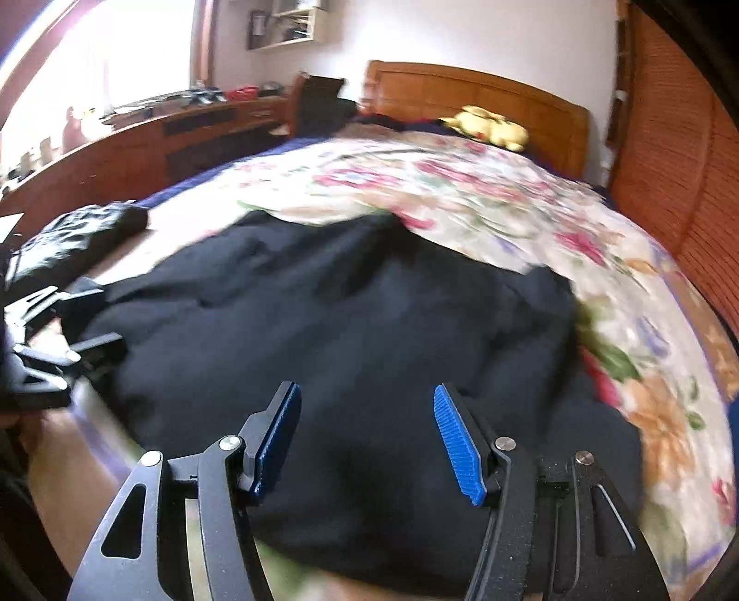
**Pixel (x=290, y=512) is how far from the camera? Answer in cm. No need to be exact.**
12 cm.

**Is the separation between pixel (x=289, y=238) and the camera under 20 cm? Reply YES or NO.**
NO.

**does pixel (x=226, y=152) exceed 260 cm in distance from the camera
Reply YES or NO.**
NO.

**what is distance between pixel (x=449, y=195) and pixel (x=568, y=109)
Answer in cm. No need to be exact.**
143 cm.

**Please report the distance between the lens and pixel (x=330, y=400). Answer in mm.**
163 mm.

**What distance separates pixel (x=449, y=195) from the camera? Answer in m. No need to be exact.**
0.57 m.

